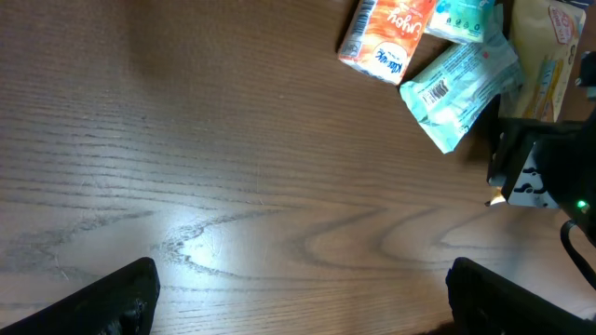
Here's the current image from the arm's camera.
**Question:** find the forward offset of the teal packet located at column 475, row 73 from the fingertips along the approach axis
I need it in millimetres.
**Answer:** 207mm

**Question:** Given the gripper's current pointing direction, how far ahead of the fingertips is the orange packet located at column 389, row 21? I need it in millimetres.
**Answer:** 173mm

**Question:** How should I move, left or right, to get my gripper in line with the orange packet located at column 389, row 21?
**Answer:** right

**Question:** Relative to my fingertips, how far to the side is the teal packet located at column 475, row 73? I need it in millimetres.
**Answer:** right by 156mm

**Question:** vertical offset of the orange packet located at column 389, row 21 from the tool axis in the gripper's frame? I need it in millimetres.
**Answer:** up by 72mm

